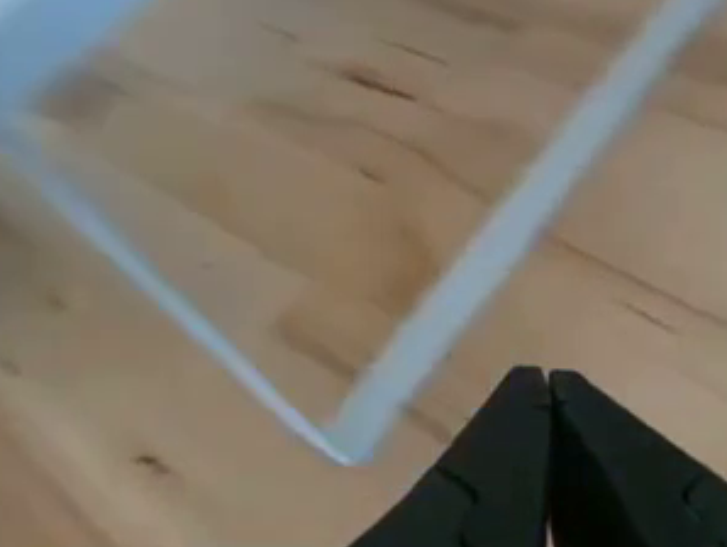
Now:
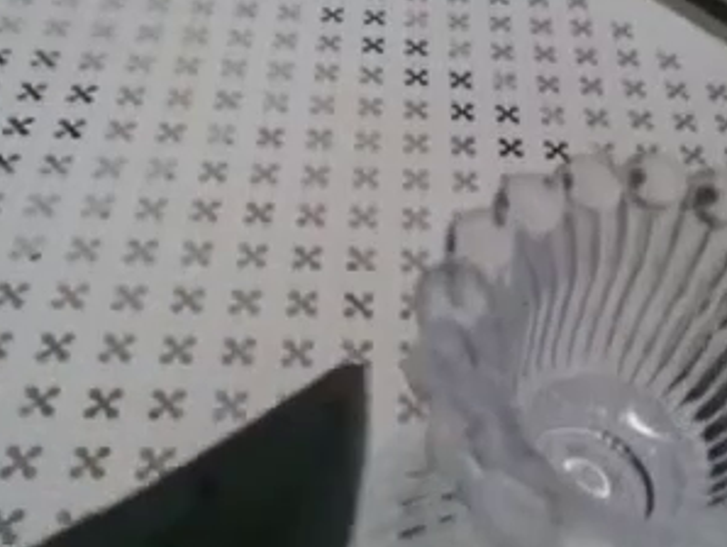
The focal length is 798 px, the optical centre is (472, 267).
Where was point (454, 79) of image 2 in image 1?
out of view
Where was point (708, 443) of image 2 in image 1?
moved
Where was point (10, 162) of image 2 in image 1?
out of view
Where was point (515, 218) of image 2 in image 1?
moved
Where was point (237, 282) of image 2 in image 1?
out of view
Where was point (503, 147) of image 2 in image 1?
out of view
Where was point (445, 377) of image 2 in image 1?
moved
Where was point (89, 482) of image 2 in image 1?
out of view
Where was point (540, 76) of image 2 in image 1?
out of view
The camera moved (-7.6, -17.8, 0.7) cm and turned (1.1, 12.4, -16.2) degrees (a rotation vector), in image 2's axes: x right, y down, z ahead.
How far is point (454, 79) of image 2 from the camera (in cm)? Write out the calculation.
Match in image 1: out of view, so can't triangulate
Depth by eye ≈ 20.3 cm
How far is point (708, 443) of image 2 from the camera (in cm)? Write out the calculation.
Match in image 1: it moved, so can't triangulate
Depth by eye ≈ 9.0 cm
